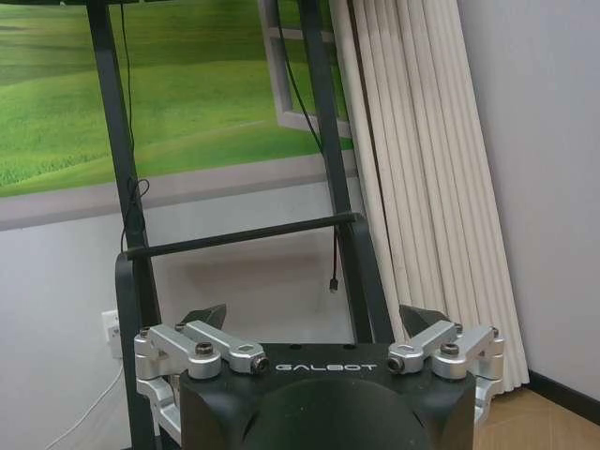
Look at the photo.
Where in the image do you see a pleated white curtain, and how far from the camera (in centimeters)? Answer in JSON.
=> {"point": [412, 158], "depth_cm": 98.8}
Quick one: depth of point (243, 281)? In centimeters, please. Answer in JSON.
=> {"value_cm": 104.9}
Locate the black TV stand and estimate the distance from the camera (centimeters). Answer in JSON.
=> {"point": [142, 253], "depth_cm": 72.8}
